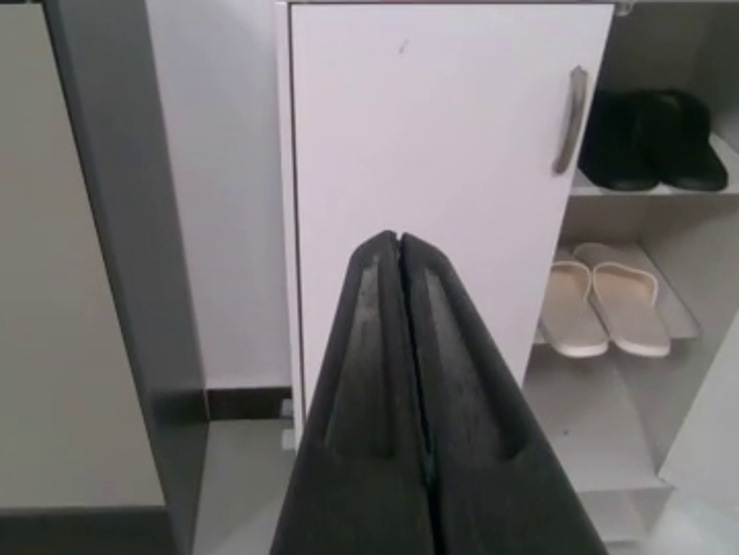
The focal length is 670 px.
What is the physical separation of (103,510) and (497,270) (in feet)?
1.90

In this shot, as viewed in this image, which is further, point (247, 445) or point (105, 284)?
point (247, 445)

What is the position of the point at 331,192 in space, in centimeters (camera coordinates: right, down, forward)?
(-3.3, -7.3, 58.4)

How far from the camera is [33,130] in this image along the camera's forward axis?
1.717ft

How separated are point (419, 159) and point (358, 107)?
7.1cm

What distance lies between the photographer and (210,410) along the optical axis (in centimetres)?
111.9

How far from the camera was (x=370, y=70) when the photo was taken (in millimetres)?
523

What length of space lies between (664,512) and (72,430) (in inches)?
33.09

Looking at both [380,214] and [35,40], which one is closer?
[35,40]

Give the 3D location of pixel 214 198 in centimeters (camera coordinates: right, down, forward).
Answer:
(-20.6, -10.5, 89.4)

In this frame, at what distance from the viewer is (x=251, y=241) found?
0.94 m

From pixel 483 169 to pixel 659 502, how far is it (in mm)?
621

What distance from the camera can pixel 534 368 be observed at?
1031 mm

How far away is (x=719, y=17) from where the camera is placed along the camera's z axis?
78.3cm

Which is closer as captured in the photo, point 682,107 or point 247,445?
point 682,107

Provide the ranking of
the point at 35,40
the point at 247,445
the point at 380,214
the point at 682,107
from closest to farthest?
the point at 35,40, the point at 380,214, the point at 682,107, the point at 247,445

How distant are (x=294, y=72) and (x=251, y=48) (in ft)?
0.97

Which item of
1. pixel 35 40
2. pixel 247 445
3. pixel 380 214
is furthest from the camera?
pixel 247 445

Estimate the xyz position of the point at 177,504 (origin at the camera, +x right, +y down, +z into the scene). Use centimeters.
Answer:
(-25.0, 29.5, 86.8)

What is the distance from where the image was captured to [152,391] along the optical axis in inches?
29.16

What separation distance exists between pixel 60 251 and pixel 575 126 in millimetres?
457

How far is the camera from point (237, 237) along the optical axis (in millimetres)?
933

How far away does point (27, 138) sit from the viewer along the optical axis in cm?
52.8
